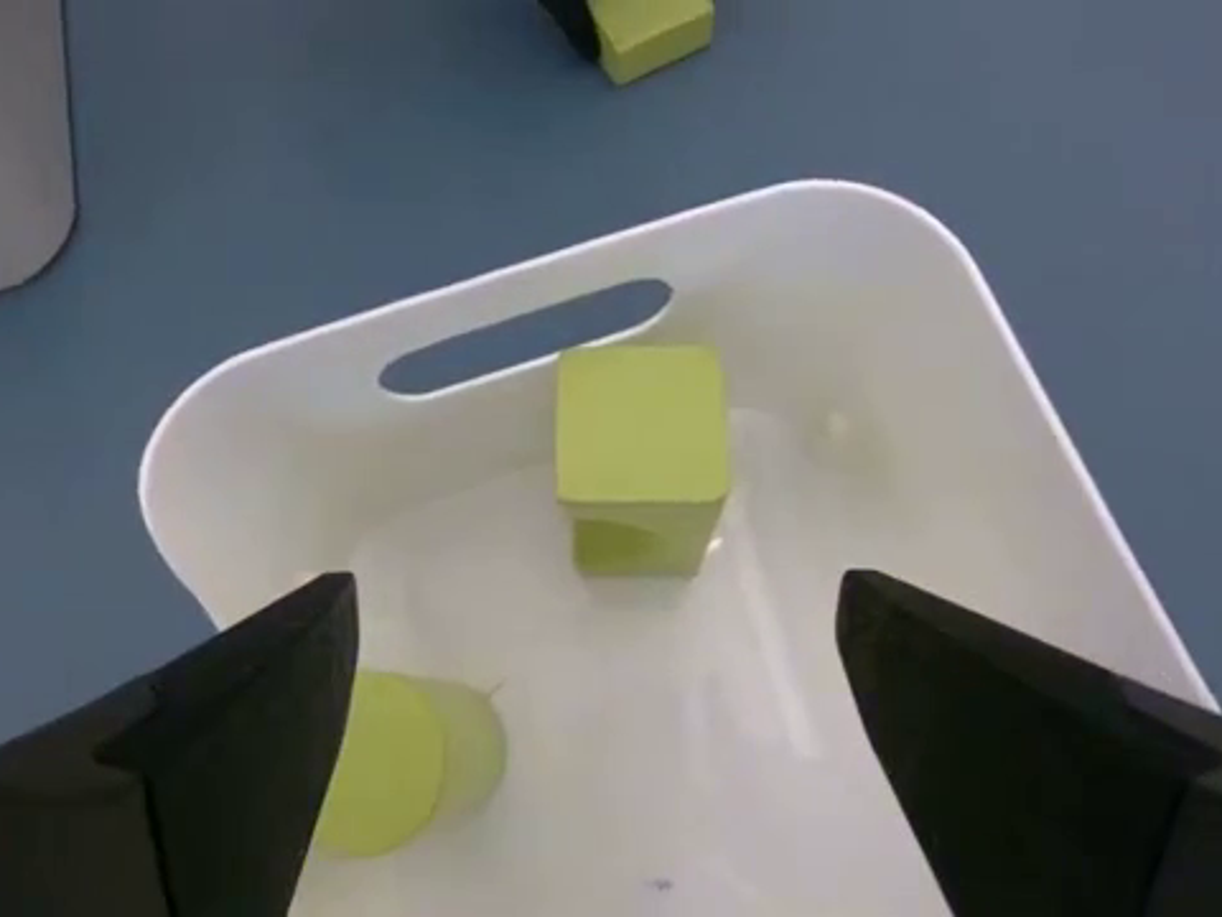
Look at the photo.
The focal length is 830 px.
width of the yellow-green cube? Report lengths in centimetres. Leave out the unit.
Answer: 2.9
